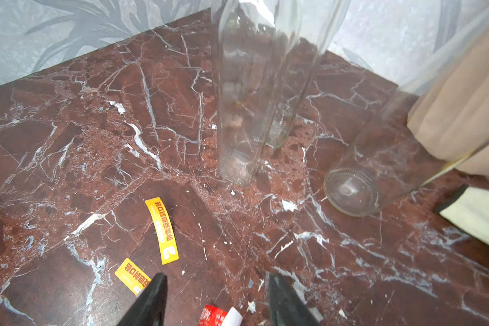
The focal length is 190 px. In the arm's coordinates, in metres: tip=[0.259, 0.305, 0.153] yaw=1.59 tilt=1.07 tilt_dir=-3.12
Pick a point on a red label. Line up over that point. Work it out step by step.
Red label: at (212, 316)
Where the gripper would land: (219, 300)
Gap right in the image: about -0.007 m
Gap up in the image: about -0.014 m
Image right, in the arm's axes = (cos(yaw), sin(yaw)) = (cos(1.59), sin(1.59)) = (-0.019, 1.000)
Image up, in the arm's axes = (-sin(yaw), cos(yaw)) = (-1.000, -0.019)
Move = gap right * image right + gap up * image up = -0.007 * (-0.019, 1.000) + (-0.014) * (-1.000, -0.019) = (0.014, -0.007) m
Target = tip + move = (0.259, 0.305) + (0.014, -0.007) = (0.273, 0.298) m
Distance to move = sqrt(0.014^2 + (-0.007)^2) = 0.016 m
Lined up before the move (within 0.02 m)? 0.016 < 0.02, so yes
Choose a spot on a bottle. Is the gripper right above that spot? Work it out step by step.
Bottle: at (258, 28)
Where the gripper would land: (219, 300)
Gap right in the image: about 0.028 m
Gap up in the image: about 0.134 m
Image right, in the arm's axes = (cos(yaw), sin(yaw)) = (cos(1.59), sin(1.59)) = (-0.019, 1.000)
Image up, in the arm's axes = (-sin(yaw), cos(yaw)) = (-1.000, -0.019)
Move = gap right * image right + gap up * image up = 0.028 * (-0.019, 1.000) + 0.134 * (-1.000, -0.019) = (-0.135, 0.025) m
Target = tip + move = (0.259, 0.305) + (-0.135, 0.025) = (0.124, 0.330) m
Distance to move = sqrt((-0.135)^2 + 0.025^2) = 0.137 m
Lined up (within 0.02 m)? 0.137 >= 0.02, so no
